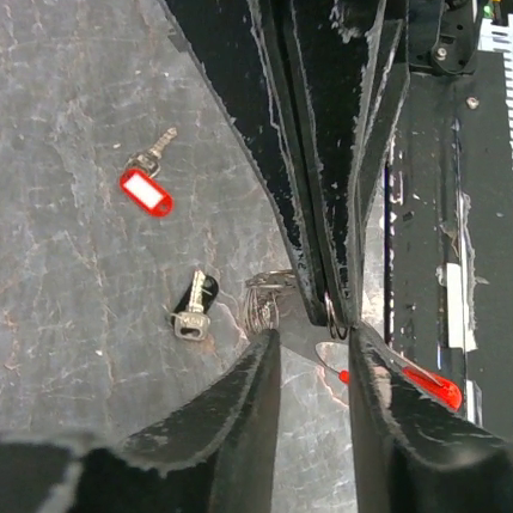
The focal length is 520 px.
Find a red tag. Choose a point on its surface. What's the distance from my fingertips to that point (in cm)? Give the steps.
Where the fingertips would meet: pixel (312, 340), depth ≈ 14.9 cm
Red tag: pixel (140, 187), depth ≈ 40.9 cm
Ahead = object depth - fingertip depth = 40.9 - 14.9 = 26.0 cm
Right of the fingertips ≈ -14.0 cm
Down from the fingertips ≈ -8.9 cm
Total distance = √(ahead² + right² + down²) = √(26.0² + (-14.0)² + (-8.9)²) = 30.8 cm
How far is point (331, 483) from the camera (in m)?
0.369
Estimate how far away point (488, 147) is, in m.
0.461
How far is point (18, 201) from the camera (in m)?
0.397
